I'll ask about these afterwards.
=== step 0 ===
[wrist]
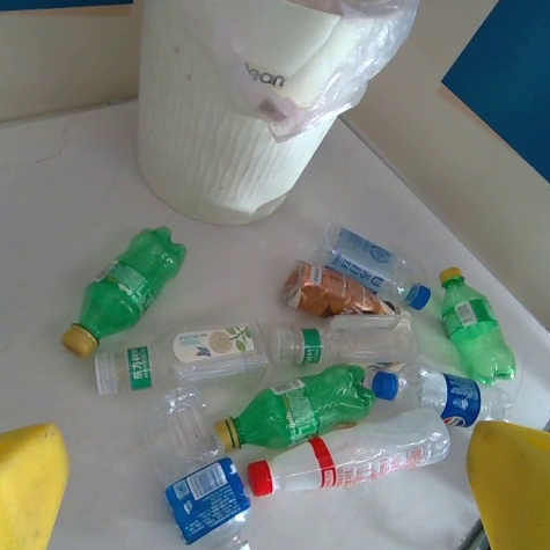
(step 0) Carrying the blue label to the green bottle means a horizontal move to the right in the frame.
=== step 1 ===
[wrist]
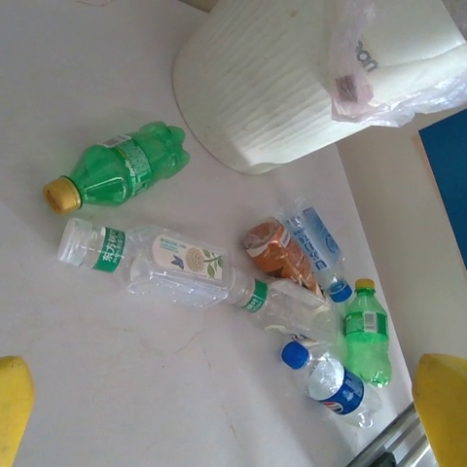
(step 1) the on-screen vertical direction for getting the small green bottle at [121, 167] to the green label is down
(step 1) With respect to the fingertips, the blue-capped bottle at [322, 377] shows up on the right side of the frame.
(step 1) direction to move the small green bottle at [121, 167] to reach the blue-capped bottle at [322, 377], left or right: right
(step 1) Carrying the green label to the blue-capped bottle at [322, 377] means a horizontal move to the right in the frame.
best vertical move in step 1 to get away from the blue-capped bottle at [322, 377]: up
